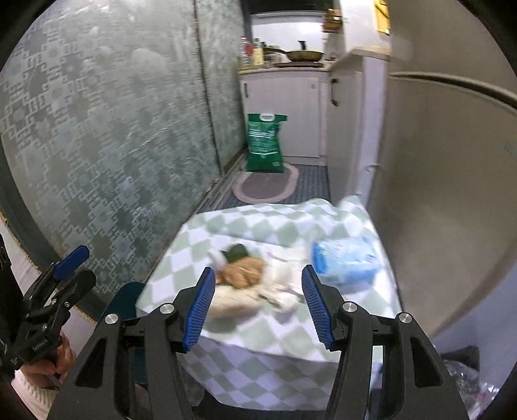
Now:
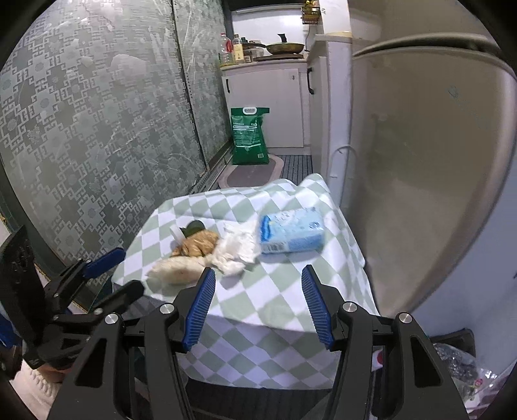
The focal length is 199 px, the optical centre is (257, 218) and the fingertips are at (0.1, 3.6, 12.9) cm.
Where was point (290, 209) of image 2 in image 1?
[341, 238]
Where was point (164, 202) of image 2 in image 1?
[194, 216]
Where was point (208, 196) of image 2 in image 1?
[244, 213]
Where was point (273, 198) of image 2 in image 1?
[319, 223]
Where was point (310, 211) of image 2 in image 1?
[362, 241]
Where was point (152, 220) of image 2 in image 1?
[182, 237]
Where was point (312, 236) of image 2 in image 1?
[369, 269]
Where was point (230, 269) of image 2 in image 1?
[285, 302]
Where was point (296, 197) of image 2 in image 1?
[343, 224]
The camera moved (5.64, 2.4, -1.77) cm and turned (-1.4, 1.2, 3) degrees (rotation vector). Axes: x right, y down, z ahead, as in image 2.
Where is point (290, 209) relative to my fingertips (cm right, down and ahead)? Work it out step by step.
In image 1: (341, 238)
Lens distortion: too large to triangulate
Estimated depth ≈ 26.7 cm
Right of the camera = (x - centre x) × depth / focal length = (290 - 257) × 26.7 / 199 = 4.4 cm
Down from the camera = (y - centre y) × depth / focal length = (209 - 218) × 26.7 / 199 = -1.2 cm
From the fingertips = (right, down, depth) - fingertips = (4.4, -1.2, 26.7) - (0.1, 3.6, 12.9) = (4.3, -4.8, 13.8) cm
Between the fingers? no
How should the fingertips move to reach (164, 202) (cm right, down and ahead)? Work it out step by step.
In image 1: (194, 216)
Lens distortion: too large to triangulate
Estimated depth ≈ 32.5 cm
Right of the camera ≈ -16.5 cm
Down from the camera ≈ -2.8 cm
From the fingertips = (right, down, depth) - fingertips = (-16.5, -2.8, 32.5) - (0.1, 3.6, 12.9) = (-16.6, -6.4, 19.6) cm
Between the fingers? no
